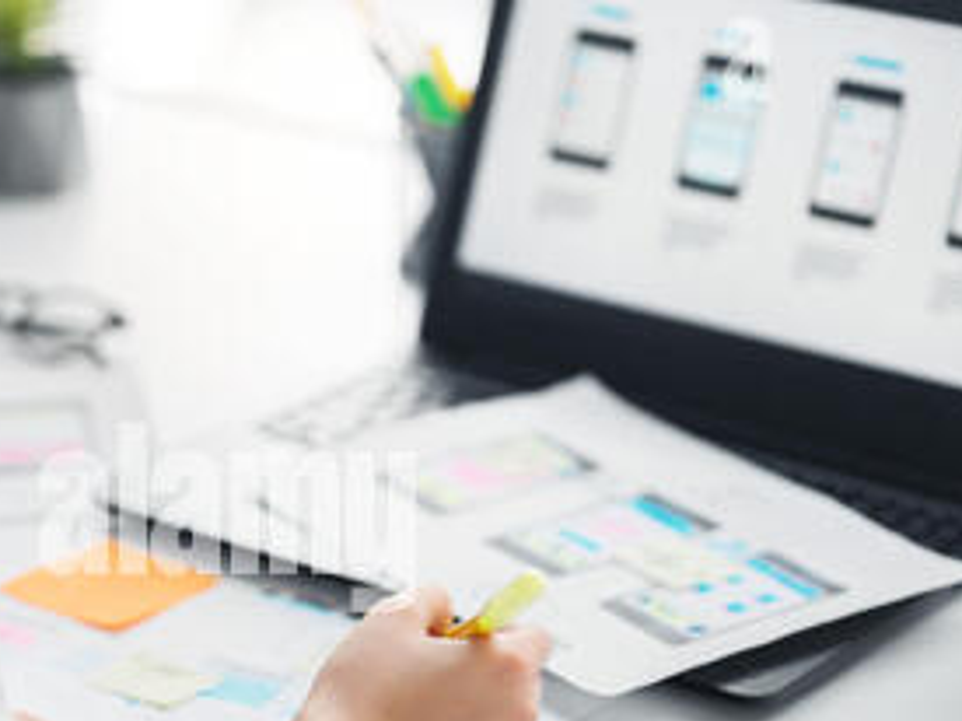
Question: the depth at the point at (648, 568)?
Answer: 1.28 m

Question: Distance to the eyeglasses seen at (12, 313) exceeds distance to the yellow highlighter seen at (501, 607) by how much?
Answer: 0.41 m

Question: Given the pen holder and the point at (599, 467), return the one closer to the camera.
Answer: the point at (599, 467)

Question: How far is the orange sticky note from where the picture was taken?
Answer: 1.28 m

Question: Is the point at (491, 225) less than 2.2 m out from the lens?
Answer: yes

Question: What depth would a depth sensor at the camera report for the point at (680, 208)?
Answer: 1.44 m

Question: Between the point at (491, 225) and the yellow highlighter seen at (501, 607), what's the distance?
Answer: 0.39 m

